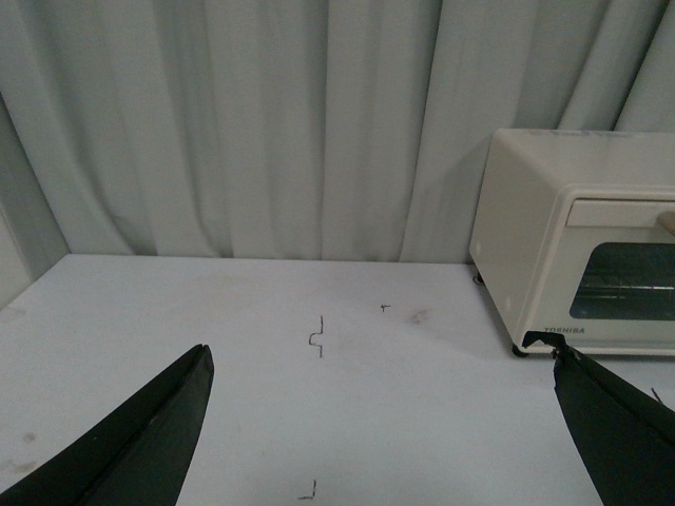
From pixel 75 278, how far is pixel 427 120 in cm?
50.1

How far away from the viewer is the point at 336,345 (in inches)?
18.65

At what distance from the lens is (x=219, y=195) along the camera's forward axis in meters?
0.556

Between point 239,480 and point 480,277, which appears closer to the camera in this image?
point 239,480

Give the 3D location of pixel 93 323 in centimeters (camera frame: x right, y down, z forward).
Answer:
(-28.9, 7.6, 49.6)

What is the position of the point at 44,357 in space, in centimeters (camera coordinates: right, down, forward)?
(-31.3, 10.6, 44.7)

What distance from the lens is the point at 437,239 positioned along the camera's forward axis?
582mm

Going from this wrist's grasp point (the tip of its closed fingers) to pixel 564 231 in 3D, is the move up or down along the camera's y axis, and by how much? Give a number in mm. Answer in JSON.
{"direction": "up", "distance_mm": 45}

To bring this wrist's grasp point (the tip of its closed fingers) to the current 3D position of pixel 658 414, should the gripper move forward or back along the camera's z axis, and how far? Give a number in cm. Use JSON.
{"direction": "back", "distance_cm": 2.8}

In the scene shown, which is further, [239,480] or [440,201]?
[440,201]

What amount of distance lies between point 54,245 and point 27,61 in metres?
0.246

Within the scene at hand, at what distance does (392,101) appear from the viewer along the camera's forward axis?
475mm

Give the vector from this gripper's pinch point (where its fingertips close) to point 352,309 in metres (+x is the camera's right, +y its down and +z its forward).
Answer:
(0.011, 0.041, 0.425)

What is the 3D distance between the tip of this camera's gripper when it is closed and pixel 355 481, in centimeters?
28.4

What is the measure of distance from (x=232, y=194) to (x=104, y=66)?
19.8 centimetres

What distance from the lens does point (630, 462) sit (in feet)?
0.250

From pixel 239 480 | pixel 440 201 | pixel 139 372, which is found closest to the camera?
pixel 239 480

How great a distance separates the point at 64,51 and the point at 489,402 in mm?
584

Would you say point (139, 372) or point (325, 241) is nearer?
point (139, 372)

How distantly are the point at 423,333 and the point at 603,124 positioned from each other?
33.8 cm

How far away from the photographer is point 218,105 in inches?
18.90

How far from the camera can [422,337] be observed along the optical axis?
19.12 inches

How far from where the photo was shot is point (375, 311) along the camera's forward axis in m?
0.523

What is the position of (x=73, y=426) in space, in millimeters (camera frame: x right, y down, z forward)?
(-236, 150, 373)

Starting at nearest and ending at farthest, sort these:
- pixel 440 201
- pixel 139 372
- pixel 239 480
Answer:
pixel 239 480 < pixel 139 372 < pixel 440 201

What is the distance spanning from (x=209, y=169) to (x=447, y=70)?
1.007 feet

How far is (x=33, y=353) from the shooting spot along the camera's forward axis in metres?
0.452
